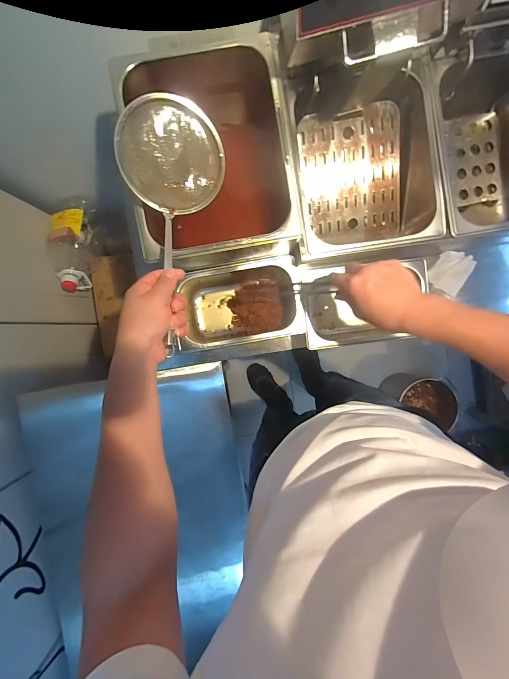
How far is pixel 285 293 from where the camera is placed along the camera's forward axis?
682mm

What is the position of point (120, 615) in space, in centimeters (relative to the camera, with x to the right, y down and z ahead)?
(-11.9, 24.5, 26.7)

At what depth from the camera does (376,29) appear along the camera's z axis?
1.289ft

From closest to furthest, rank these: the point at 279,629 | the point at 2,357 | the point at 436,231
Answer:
the point at 279,629 → the point at 436,231 → the point at 2,357

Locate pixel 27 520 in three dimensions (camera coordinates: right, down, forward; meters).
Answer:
(-0.569, 0.453, 0.752)

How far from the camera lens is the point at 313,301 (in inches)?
28.35

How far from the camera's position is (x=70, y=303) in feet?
3.558

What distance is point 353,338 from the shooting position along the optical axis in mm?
720

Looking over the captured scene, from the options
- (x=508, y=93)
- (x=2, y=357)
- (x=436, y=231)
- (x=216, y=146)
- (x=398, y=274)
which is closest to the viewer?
(x=398, y=274)

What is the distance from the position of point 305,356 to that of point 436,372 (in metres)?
0.659

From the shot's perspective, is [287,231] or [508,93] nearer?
[287,231]

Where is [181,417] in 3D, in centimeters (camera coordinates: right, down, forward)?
(-17.6, 18.6, 72.0)

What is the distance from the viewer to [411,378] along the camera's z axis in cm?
148.9

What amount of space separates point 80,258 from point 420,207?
3.656 ft

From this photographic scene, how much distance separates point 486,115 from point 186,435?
1006mm

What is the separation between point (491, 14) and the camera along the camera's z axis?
1.588 feet

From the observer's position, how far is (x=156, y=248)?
19.41 inches

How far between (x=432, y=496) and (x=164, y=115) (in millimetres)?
593

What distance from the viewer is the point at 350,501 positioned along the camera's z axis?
0.279m

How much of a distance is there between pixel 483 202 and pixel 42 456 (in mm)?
1288

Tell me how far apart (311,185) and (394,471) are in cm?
57.2

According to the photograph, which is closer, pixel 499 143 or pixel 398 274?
pixel 398 274
